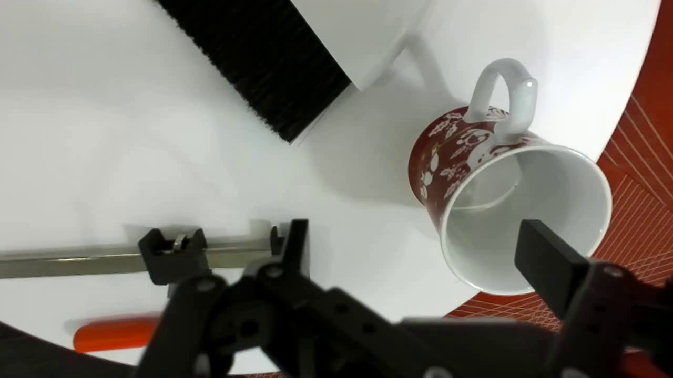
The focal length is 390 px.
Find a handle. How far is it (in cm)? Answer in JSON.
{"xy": [506, 67], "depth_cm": 19.8}
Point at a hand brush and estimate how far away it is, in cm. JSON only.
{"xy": [255, 38], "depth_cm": 22.9}
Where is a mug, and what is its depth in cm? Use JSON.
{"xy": [494, 177], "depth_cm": 30.0}
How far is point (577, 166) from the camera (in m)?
0.209
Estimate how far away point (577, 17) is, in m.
0.255
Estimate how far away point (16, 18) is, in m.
0.235
